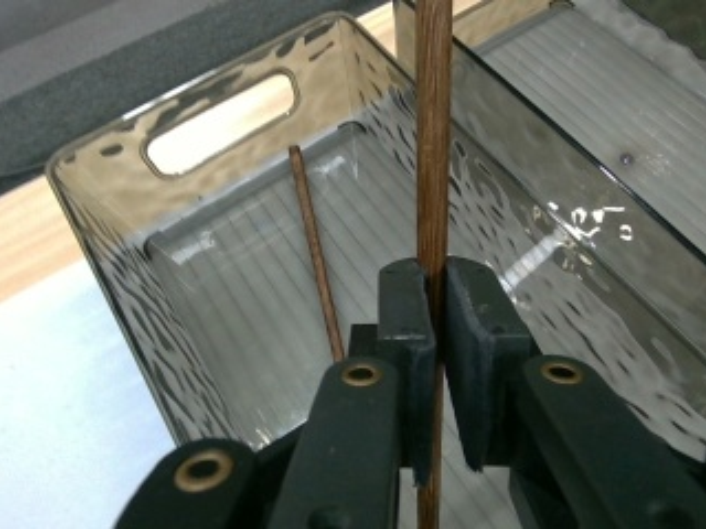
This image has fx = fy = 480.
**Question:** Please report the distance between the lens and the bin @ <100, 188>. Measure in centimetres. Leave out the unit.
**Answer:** 23.8

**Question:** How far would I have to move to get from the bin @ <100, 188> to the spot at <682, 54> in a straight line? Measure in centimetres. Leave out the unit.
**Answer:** 34.6

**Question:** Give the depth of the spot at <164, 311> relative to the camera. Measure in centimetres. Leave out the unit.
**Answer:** 24.3

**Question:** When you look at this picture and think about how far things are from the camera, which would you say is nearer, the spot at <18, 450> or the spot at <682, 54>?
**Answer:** spot at <18, 450>

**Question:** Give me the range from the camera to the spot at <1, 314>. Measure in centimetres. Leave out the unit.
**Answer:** 27.2

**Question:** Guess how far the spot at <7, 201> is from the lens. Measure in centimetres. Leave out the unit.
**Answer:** 33.0

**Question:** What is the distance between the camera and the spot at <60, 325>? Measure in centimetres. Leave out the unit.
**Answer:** 26.5

